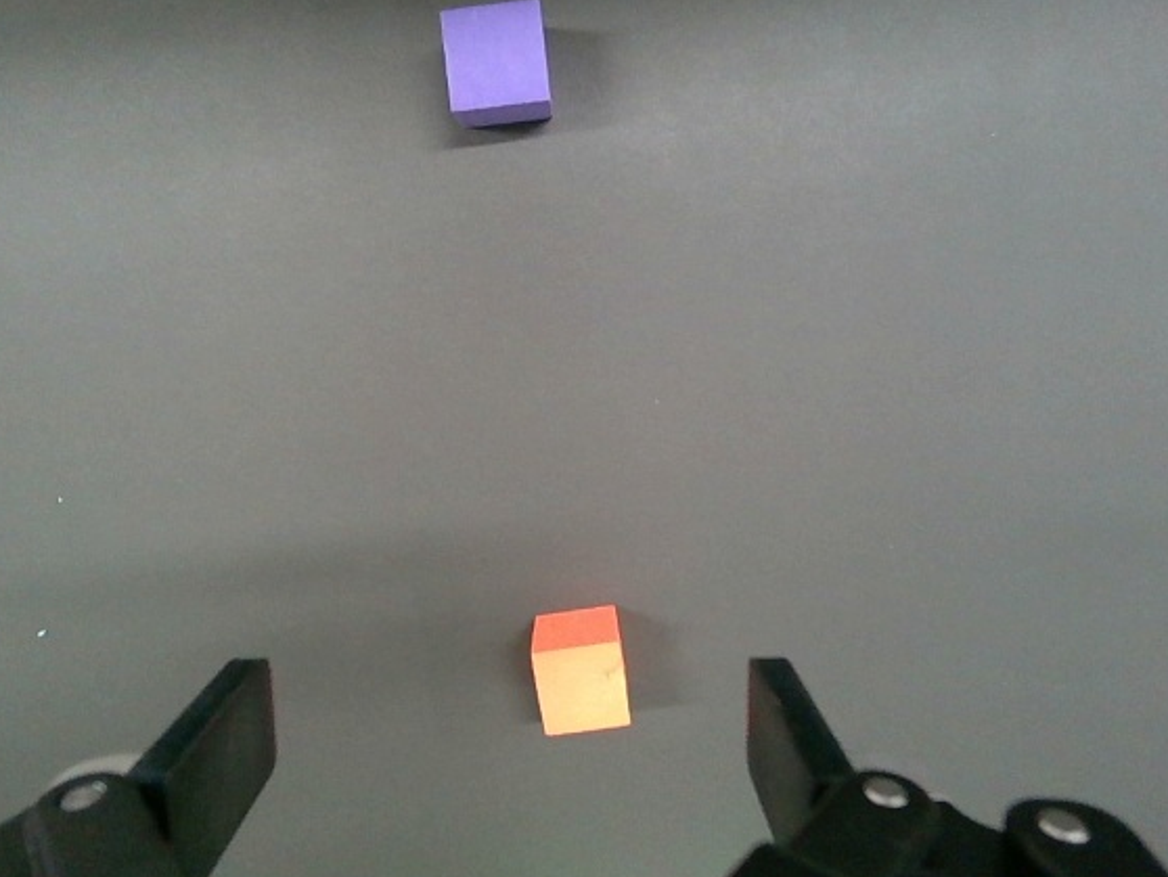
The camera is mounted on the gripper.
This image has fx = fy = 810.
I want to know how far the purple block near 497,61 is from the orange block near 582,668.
Just about 40.2 centimetres.
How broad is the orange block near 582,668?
Around 6.5 centimetres across.
